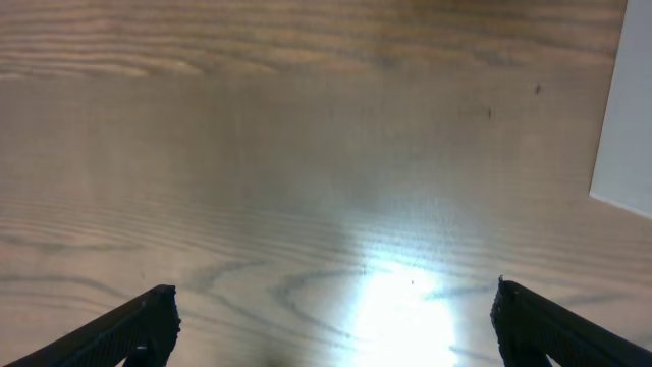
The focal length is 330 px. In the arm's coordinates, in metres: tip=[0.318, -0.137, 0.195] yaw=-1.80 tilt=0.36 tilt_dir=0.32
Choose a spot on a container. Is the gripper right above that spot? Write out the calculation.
Container: at (627, 121)
Spot straight below the gripper: (372, 189)
Offset right in the picture ≈ 0.182 m
Offset up in the picture ≈ 0.059 m
Picture right, in the arm's axes = (cos(yaw), sin(yaw)) = (cos(-1.80), sin(-1.80)) = (-0.227, -0.974)
Picture up, in the arm's axes = (-sin(yaw), cos(yaw)) = (0.974, -0.227)
Move = offset right × picture right + offset up × picture up = 0.182 × (-0.227, -0.974) + 0.059 × (0.974, -0.227) = (0.016, -0.191) m
Target = tip + move = (0.318, -0.137) + (0.016, -0.191) = (0.334, -0.328) m
Length of the move = √(0.016² + (-0.191)²) = 0.192 m
Lined up (within 0.02 m)? 0.192 ≥ 0.02, so no
